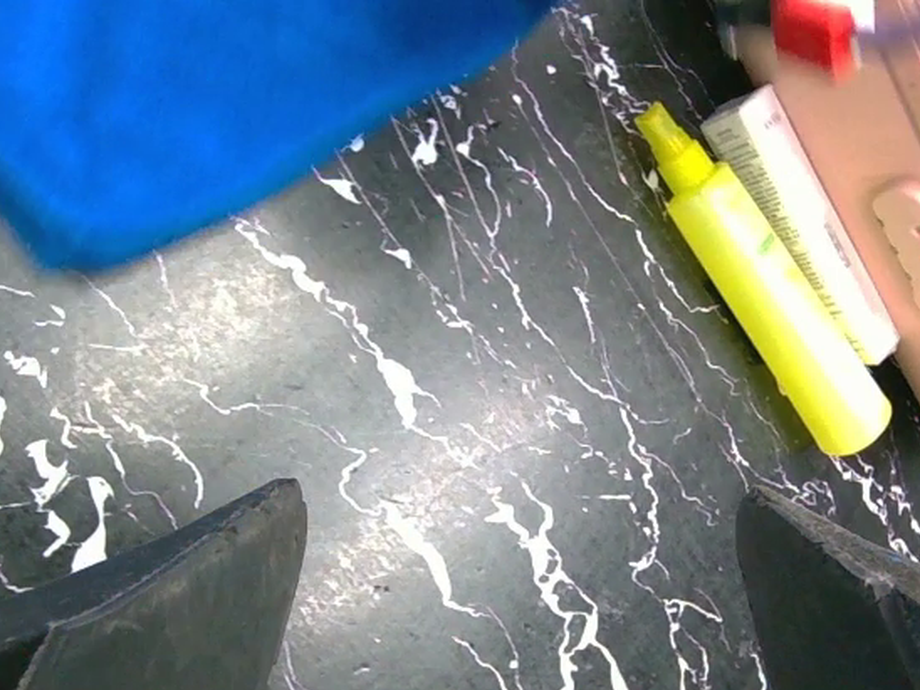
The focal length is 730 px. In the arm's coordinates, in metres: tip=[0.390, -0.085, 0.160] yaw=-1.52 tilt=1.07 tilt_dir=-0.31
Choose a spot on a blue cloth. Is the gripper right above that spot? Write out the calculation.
Blue cloth: at (130, 116)
Where the gripper would land: (313, 484)
Gap right in the image ≈ -0.067 m
Gap up in the image ≈ 0.124 m
Image right, in the arm's axes = (cos(yaw), sin(yaw)) = (cos(-1.52), sin(-1.52)) = (0.051, -0.999)
Image up, in the arm's axes = (-sin(yaw), cos(yaw)) = (0.999, 0.051)
Move = gap right * image right + gap up * image up = -0.067 * (0.051, -0.999) + 0.124 * (0.999, 0.051) = (0.120, 0.073) m
Target = tip + move = (0.390, -0.085) + (0.120, 0.073) = (0.510, -0.012) m
Length of the move = sqrt(0.120^2 + 0.073^2) = 0.140 m
Lined up (within 0.02 m)? 0.140 >= 0.02, so no
